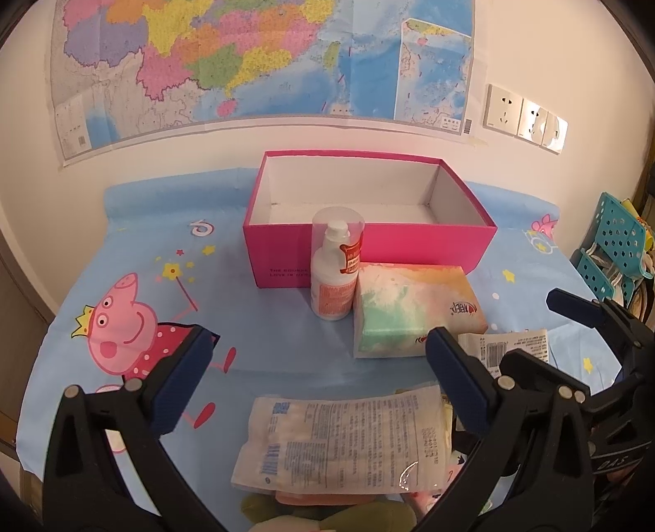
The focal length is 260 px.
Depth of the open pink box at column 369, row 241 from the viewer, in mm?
It's 246 mm away.
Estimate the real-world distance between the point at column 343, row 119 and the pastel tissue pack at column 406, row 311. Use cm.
roughly 31.3 cm
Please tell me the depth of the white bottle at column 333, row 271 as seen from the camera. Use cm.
The white bottle at column 333, row 271 sits about 21.4 cm away.
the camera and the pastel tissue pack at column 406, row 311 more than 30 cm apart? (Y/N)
N
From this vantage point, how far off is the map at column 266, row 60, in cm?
The map at column 266, row 60 sits about 28.2 cm away.
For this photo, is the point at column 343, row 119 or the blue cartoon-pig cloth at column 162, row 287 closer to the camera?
The blue cartoon-pig cloth at column 162, row 287 sits closer.
